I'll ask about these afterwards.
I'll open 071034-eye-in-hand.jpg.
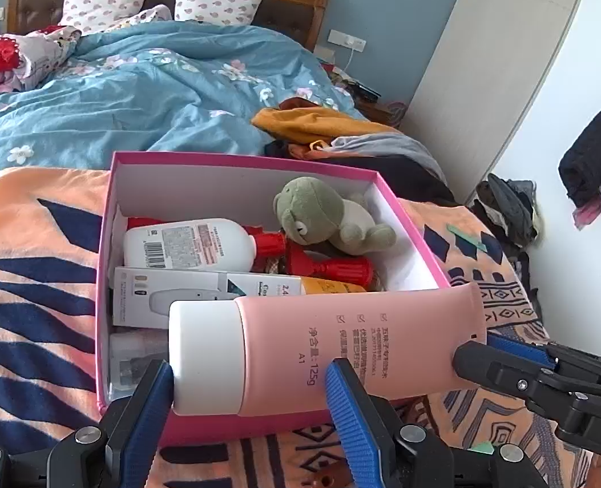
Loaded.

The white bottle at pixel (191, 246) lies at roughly 11.8 inches from the camera.
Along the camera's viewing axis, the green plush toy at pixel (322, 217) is 13.0 inches out.
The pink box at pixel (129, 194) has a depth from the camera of 12.7 inches.
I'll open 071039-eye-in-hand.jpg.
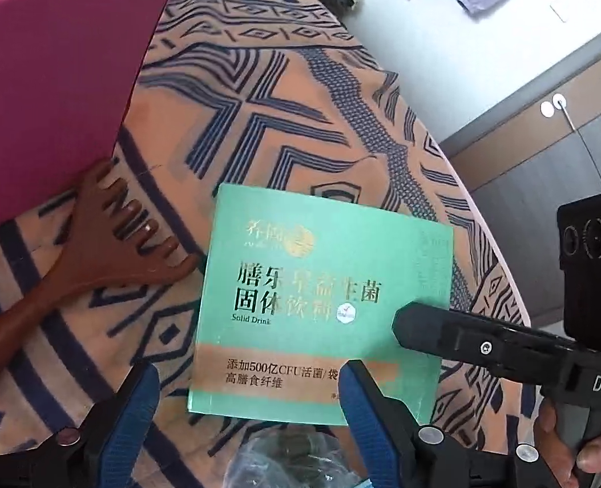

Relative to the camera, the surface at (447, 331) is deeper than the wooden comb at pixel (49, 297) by 1.1 inches.
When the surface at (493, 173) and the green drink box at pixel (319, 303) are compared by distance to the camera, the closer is the green drink box at pixel (319, 303).
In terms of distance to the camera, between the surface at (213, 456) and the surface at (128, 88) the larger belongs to the surface at (213, 456).
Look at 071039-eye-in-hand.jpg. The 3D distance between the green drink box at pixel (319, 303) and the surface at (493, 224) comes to 57.8 inches.
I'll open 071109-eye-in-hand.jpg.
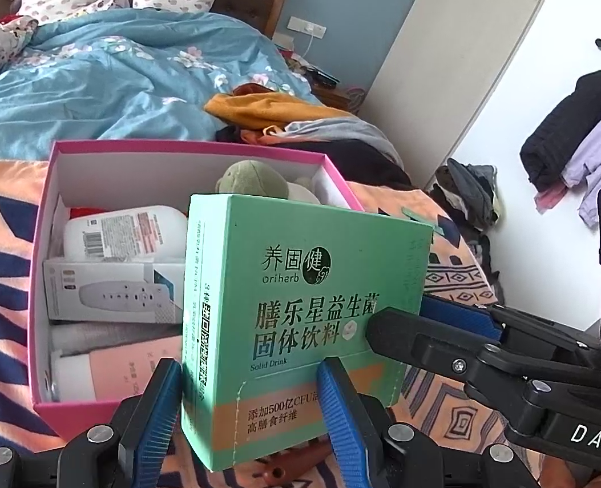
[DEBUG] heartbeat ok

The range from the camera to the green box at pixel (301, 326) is 4.3 inches.
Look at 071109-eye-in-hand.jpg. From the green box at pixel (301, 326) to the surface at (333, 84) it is 82.4 inches.
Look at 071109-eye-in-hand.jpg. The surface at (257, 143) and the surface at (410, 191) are 14.4 inches apart.
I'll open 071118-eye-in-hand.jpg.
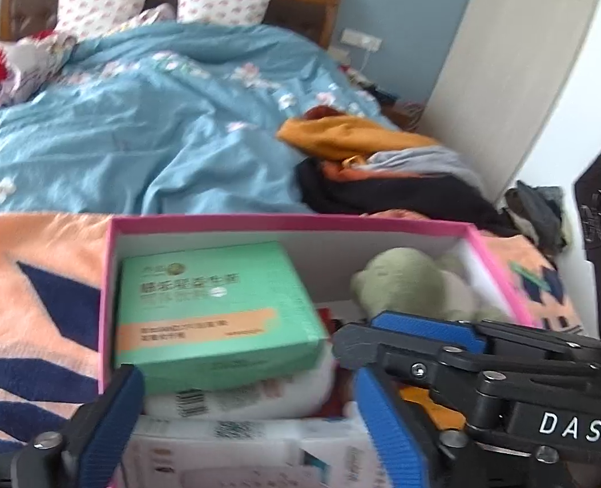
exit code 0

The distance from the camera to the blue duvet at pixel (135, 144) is 22.4 inches.
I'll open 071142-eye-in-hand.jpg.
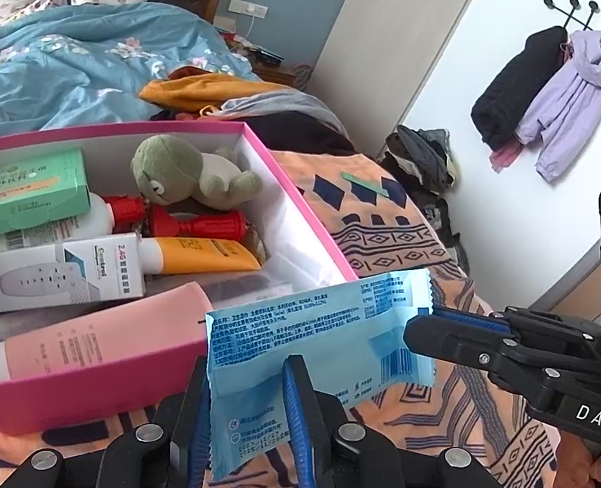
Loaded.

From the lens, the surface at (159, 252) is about 10.5 inches away.
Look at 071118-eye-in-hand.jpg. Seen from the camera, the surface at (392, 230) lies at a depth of 10.5 inches.
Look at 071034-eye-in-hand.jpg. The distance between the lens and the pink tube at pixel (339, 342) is 5.0 inches.
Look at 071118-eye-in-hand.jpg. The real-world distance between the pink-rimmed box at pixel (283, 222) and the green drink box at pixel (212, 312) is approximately 3.2 inches.
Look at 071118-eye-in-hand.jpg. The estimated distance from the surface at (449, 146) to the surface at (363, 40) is 32.5 inches.
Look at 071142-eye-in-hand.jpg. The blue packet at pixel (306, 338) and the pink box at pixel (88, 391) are 5.5 inches apart.
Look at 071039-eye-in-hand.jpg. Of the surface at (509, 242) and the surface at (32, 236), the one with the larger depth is the surface at (509, 242).
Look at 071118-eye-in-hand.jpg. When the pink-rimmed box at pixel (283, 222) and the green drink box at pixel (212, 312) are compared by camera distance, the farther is the pink-rimmed box.
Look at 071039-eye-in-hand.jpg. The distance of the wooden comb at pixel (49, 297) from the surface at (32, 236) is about 1.3 inches.
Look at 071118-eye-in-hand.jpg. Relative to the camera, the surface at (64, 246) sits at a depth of 11.4 inches.
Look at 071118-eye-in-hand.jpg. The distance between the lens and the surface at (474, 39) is 67.3 inches.
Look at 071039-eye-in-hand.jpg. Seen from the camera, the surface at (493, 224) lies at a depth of 53.2 inches.
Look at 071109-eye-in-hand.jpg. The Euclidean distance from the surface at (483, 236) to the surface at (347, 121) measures 44.4 inches.
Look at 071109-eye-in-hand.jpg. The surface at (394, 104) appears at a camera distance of 84.0 inches.
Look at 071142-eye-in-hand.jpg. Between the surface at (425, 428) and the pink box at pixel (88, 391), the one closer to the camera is the pink box at pixel (88, 391).
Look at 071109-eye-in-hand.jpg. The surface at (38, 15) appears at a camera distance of 40.3 inches.
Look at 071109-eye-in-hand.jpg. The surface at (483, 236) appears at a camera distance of 62.8 inches.
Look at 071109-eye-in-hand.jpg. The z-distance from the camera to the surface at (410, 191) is 27.5 inches.
